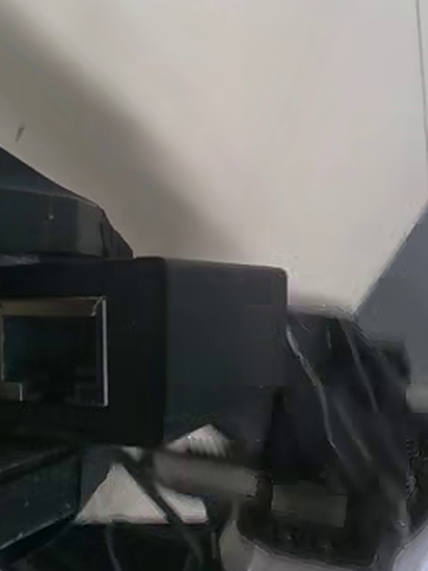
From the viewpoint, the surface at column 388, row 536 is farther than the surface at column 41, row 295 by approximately 8.8 cm.
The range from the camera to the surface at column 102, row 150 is 25.3 cm.
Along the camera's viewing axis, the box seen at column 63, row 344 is 7.3 cm out.
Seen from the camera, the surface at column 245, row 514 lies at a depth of 16.9 cm.
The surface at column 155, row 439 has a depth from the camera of 7.0 cm.
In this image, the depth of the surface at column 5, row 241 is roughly 6.7 cm.
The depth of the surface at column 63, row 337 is 7.3 cm.
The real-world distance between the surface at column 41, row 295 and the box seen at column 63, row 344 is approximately 0.6 cm.
